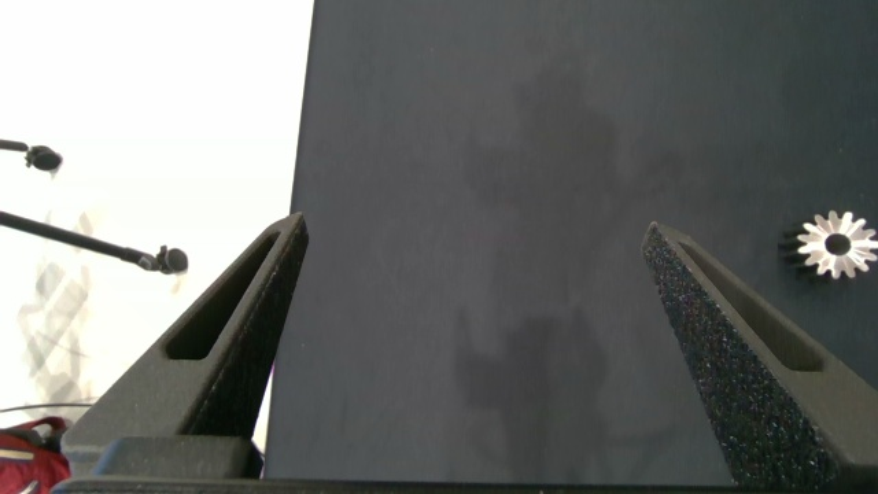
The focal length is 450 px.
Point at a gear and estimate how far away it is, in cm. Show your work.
Pixel: (840, 244)
Edge pixels: (837, 214), (837, 279)
Size in pixels = 279 − 214 = 65 px
Physical size ≈ 4.8 cm
Distance from the camera = focal length × physical size ÷ size in pixels = 450 × 4.8 ÷ 65 = 33.2 cm
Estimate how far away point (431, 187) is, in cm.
44.1
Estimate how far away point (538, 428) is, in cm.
38.9
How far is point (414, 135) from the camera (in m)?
0.45
